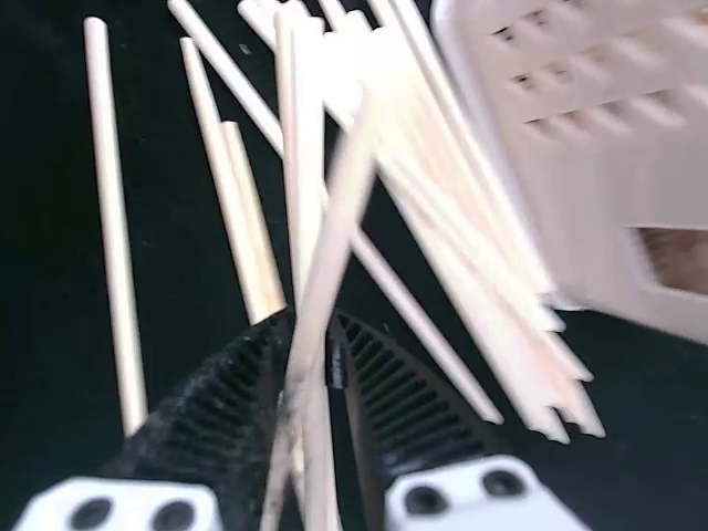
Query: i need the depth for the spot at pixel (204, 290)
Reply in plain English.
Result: The camera is 177 mm from the spot at pixel (204, 290).
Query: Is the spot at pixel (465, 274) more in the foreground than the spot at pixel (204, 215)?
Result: No
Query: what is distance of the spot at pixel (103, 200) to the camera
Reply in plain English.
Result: That's 166 mm.
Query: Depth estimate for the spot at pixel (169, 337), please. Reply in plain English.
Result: It's roughly 176 mm from the lens.
